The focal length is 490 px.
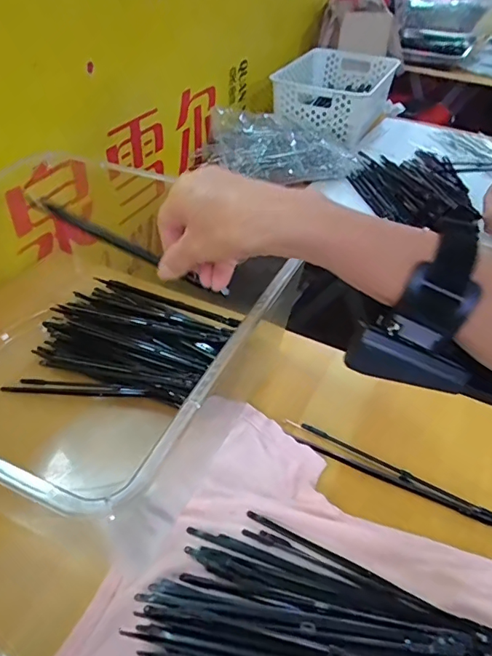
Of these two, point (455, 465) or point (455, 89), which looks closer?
point (455, 465)

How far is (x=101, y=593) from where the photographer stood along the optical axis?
314 millimetres

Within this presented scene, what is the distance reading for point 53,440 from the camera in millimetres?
410

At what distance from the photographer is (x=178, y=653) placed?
0.909 feet

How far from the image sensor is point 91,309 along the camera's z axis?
48.5cm

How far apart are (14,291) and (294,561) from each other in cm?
40.7

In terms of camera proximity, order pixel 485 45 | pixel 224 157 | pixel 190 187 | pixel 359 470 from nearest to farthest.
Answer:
pixel 190 187 < pixel 359 470 < pixel 224 157 < pixel 485 45

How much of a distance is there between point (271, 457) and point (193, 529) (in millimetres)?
82

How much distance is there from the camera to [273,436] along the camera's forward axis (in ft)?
1.34

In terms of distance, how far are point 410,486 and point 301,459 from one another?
0.09 metres

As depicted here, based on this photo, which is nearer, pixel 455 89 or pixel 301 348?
pixel 301 348

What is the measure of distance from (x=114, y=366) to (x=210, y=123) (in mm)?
564

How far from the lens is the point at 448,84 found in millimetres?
1403

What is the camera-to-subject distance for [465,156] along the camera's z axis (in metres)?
0.94

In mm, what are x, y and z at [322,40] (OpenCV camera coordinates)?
(182, -684, 1156)

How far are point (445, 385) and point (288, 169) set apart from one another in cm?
60.7

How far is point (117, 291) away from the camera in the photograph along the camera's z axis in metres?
0.52

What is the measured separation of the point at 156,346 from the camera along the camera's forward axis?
1.474 ft

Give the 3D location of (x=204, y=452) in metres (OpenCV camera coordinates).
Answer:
(-0.034, 0.100, 0.391)

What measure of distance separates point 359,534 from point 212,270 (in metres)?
0.22

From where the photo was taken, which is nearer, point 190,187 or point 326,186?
point 190,187

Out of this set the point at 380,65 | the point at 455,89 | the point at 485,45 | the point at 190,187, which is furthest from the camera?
the point at 485,45

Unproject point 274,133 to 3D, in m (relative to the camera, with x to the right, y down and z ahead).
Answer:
(0.049, -0.334, 0.836)
